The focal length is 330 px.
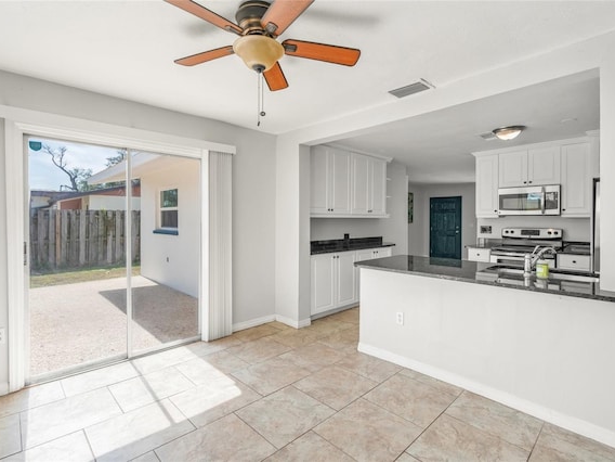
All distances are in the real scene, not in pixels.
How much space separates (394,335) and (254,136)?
283 cm

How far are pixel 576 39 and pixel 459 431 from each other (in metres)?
2.55

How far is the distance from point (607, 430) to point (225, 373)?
2740 millimetres

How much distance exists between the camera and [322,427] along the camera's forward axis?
2.18 meters

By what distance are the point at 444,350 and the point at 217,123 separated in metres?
3.29

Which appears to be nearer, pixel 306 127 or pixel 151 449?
pixel 151 449

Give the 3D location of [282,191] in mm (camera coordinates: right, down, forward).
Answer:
(-328, -517, 4356)

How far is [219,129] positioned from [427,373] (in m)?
3.30

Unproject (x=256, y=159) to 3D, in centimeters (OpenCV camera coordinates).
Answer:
(-64, -89, 420)

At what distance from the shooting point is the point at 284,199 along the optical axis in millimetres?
4327

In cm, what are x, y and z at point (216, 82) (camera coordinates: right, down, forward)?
(-75, -121, 274)

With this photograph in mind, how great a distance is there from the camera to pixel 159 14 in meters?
1.86

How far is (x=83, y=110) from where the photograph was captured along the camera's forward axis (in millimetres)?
2919

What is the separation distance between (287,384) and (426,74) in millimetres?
2688

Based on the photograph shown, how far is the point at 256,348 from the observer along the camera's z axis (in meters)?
3.51

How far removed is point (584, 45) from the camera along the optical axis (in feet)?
6.54

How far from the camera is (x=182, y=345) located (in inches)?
143

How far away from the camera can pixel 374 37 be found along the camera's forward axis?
6.68ft

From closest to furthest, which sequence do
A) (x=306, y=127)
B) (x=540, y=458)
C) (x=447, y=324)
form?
(x=540, y=458) → (x=447, y=324) → (x=306, y=127)

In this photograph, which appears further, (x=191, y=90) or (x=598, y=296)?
(x=191, y=90)

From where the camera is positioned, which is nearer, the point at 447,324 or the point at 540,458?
the point at 540,458

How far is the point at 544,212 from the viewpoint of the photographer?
443 centimetres

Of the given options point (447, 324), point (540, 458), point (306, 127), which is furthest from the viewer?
point (306, 127)
